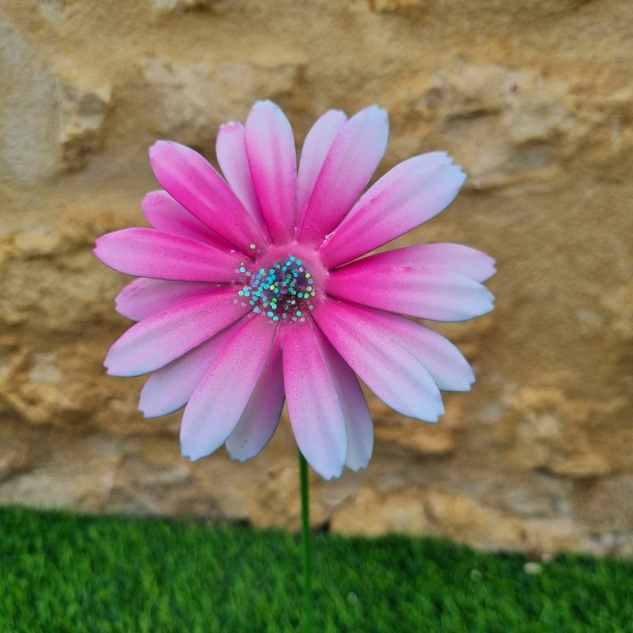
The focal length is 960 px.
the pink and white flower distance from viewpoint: 338 mm
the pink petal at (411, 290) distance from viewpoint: 329 mm
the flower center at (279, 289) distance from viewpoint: 338 mm
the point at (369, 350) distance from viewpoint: 330 mm
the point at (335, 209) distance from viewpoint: 341 mm
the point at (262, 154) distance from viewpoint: 340 mm
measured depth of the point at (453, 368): 332 mm
